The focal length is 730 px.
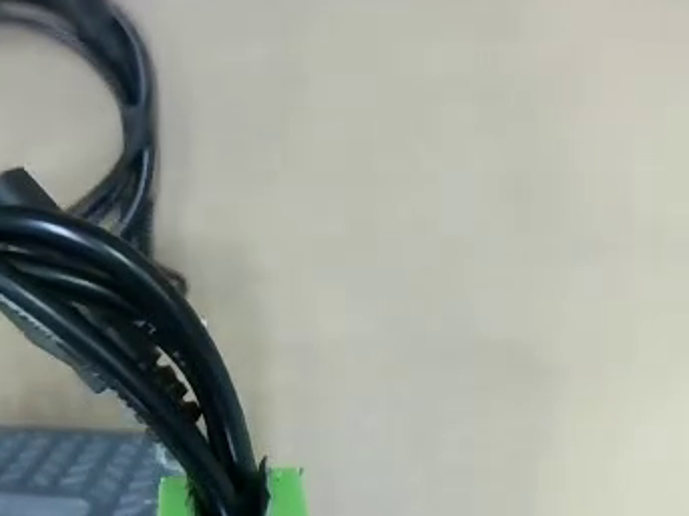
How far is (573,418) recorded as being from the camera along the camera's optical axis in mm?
368

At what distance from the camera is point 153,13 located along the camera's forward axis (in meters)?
0.315

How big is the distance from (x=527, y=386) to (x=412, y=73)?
0.542ft

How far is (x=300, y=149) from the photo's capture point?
0.332 metres

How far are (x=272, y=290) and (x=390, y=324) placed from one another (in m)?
0.060

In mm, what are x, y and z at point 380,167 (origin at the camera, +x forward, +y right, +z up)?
(335, 17, 42)

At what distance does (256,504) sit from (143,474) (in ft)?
0.685

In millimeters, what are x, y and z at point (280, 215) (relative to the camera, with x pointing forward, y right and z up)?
(340, -30, 20)

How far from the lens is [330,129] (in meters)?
0.330

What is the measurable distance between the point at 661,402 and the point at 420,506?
144 millimetres

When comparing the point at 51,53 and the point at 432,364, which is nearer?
the point at 51,53

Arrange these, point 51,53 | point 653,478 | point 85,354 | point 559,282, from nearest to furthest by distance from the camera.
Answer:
point 85,354 → point 51,53 → point 559,282 → point 653,478

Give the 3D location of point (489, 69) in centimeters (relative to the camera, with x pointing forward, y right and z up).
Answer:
(32.3, 6.7, 8.6)

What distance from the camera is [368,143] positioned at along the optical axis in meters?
0.331

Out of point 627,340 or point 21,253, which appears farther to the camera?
point 627,340

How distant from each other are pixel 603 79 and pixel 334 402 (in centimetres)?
20.7

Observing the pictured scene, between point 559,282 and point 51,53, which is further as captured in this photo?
point 559,282

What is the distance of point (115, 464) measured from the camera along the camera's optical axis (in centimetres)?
33.1

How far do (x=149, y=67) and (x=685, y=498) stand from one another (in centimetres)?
37.3

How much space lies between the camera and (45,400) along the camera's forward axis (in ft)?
1.196

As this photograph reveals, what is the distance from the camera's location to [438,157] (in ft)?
1.094

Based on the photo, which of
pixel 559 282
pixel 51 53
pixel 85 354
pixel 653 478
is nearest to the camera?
pixel 85 354

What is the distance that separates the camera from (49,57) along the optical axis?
31.8 cm
